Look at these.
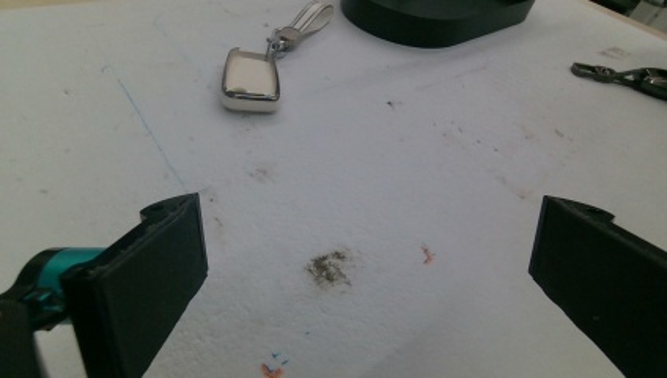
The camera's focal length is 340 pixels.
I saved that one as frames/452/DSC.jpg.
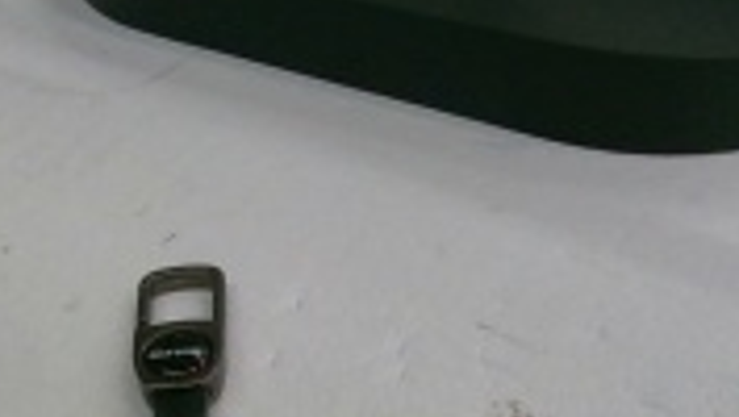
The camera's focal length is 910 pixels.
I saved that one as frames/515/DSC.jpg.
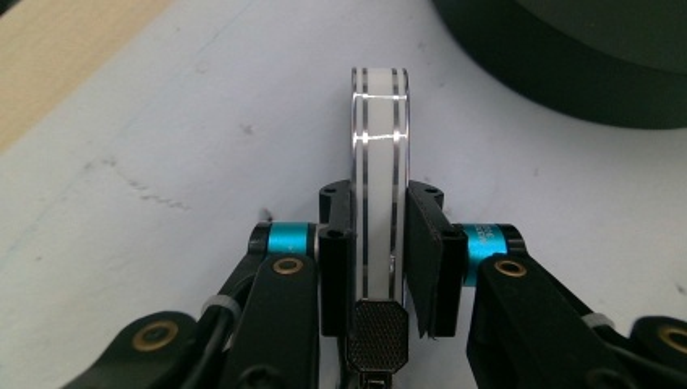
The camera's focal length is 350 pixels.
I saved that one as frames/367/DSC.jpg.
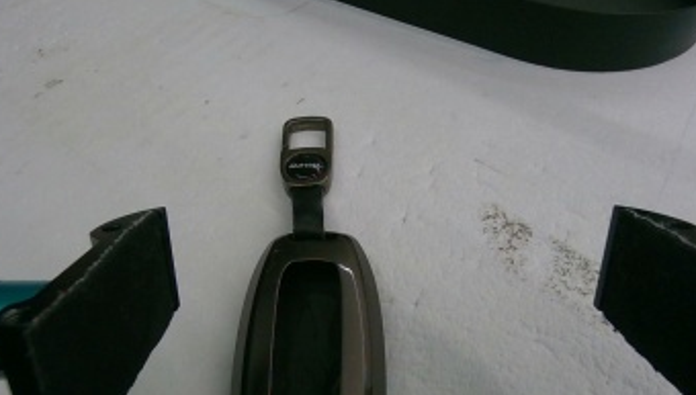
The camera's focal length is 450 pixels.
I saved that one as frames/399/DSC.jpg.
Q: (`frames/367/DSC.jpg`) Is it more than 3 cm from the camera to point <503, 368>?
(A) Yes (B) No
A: A
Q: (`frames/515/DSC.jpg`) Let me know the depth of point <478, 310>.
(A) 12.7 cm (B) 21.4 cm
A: B
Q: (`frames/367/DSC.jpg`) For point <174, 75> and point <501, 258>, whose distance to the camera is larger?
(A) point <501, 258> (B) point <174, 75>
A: B
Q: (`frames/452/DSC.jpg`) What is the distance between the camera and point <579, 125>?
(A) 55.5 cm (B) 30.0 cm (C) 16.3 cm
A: B
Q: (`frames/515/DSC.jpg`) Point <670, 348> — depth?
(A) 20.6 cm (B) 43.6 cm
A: A
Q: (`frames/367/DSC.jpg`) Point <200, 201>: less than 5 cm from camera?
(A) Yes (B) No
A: B
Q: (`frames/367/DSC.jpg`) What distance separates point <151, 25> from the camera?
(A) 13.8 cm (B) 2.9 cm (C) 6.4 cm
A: A
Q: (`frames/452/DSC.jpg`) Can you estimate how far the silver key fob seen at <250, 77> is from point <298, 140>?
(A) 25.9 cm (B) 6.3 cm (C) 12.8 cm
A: B
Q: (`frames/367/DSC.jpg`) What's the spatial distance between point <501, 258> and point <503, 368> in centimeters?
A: 2.0 cm
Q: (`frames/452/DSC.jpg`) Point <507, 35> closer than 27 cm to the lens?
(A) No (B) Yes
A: A
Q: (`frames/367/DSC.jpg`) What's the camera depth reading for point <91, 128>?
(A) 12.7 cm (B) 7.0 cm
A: A
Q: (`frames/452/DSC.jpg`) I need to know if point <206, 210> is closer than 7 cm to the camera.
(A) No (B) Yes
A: A
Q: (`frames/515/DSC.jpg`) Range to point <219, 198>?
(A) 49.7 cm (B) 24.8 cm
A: B
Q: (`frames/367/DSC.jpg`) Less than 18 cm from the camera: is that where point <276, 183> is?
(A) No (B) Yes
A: B
